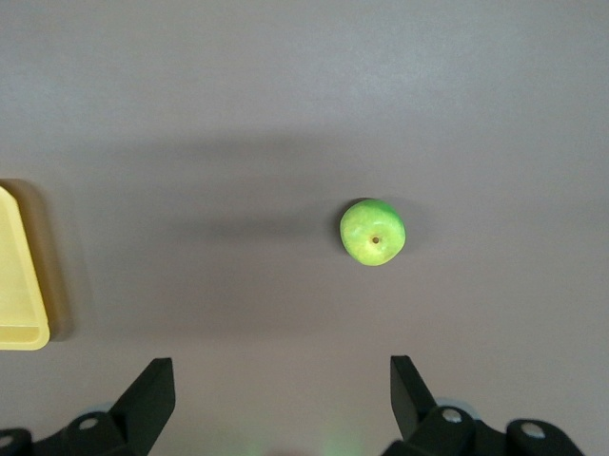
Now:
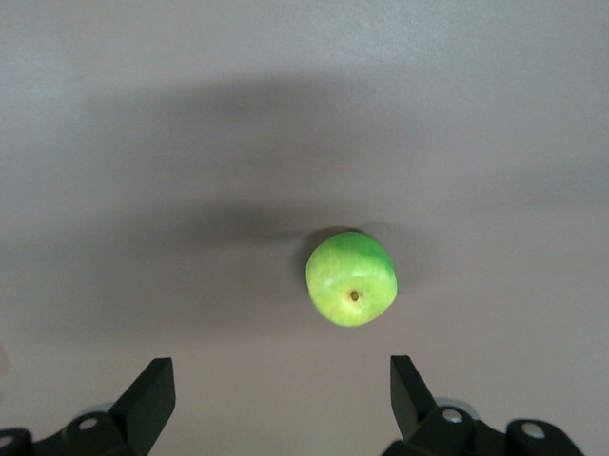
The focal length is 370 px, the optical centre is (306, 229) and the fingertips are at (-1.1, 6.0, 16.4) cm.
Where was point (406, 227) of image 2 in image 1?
[412, 199]
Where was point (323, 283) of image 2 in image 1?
[354, 229]
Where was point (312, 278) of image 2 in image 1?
[346, 226]
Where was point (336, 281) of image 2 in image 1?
[364, 227]
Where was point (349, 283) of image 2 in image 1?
[373, 228]
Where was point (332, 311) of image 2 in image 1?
[359, 249]
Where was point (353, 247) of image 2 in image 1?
[376, 205]
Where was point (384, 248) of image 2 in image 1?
[397, 211]
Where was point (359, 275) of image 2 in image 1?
[380, 223]
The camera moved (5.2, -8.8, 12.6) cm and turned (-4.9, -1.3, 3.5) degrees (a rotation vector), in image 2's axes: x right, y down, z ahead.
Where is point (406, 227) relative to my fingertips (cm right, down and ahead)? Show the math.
Match in image 1: (412, 199)
Lens distortion: small
Corrected for the turn = (412, 199) rotated by (4.9, 1.3, -3.5) degrees = (419, 160)
Shift in y = 160 - 227 = -67 px
Pixels from centre = 160 - 229 = -69 px
Depth = (focal length * move down - pixels from centre * move ahead) / shift = (370 * (-8.8) - (-69) * 12.6) / (-67) = (-3256 - (-869.4)) / (-67) = -2386.6 / (-67) = 35.6 cm
Right of the camera = (x - centre x) * depth / focal length = (406 - 306) * 35.6 / 370 = 9.6 cm
Down from the camera = (y - centre y) * depth / focal length = (227 - 229) * 35.6 / 370 = -0.2 cm
From the fingertips = (right, down, depth) - fingertips = (9.6, -0.2, 35.6) - (-1.1, 6.0, 16.4) = (10.7, -6.2, 19.2) cm
Is that point where the fingertips would close? no
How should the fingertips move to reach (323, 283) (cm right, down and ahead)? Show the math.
Match in image 1: (354, 229)
Lens distortion: small
Corrected for the turn = (354, 229) rotated by (4.9, 1.3, -3.5) degrees = (362, 194)
Shift in y = 194 - 283 = -89 px
Pixels from centre = 194 - 229 = -35 px
Depth = (focal length * move down - pixels from centre * move ahead) / shift = (370 * (-8.8) - (-35) * 12.6) / (-89) = (-3256 - (-441)) / (-89) = -2815 / (-89) = 31.6 cm
Right of the camera = (x - centre x) * depth / focal length = (323 - 306) * 31.6 / 370 = 1.5 cm
Down from the camera = (y - centre y) * depth / focal length = (283 - 229) * 31.6 / 370 = 4.6 cm
From the fingertips = (right, down, depth) - fingertips = (1.5, 4.6, 31.6) - (-1.1, 6.0, 16.4) = (2.6, -1.4, 15.2) cm
Is that point where the fingertips would close? no
